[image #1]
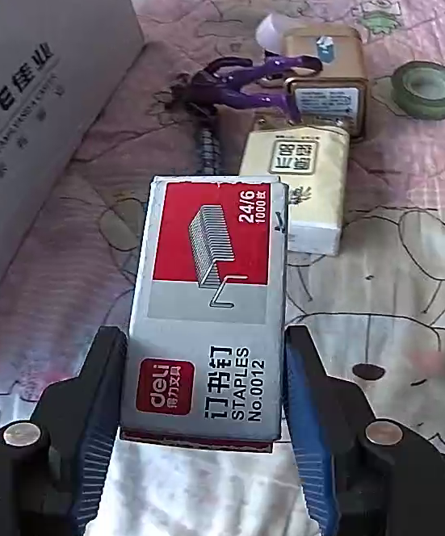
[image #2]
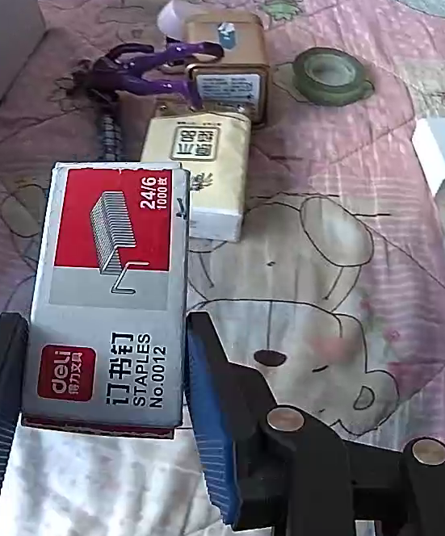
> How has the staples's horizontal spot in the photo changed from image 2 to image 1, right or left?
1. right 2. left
1.
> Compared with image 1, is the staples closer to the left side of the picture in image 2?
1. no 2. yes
2.
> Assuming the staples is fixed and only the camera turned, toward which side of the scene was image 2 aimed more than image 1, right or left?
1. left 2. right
2.
